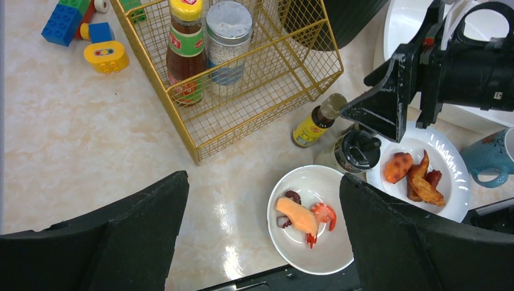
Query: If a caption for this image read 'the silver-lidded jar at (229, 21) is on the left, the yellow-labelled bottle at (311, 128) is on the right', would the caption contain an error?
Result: no
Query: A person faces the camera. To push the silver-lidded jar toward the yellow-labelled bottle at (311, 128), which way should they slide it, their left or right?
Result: left
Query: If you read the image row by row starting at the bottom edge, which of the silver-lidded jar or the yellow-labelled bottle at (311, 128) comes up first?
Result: the yellow-labelled bottle
